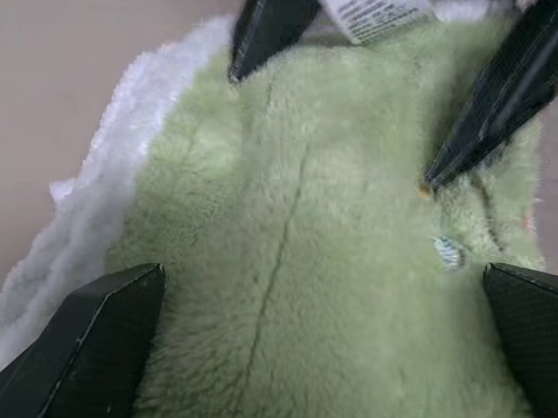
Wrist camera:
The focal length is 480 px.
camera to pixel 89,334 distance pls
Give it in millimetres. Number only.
66

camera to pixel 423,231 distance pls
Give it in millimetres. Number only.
109

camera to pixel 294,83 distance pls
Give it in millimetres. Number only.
135

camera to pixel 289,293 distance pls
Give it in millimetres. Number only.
91

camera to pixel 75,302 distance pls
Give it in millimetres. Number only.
72

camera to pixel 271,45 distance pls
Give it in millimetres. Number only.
143

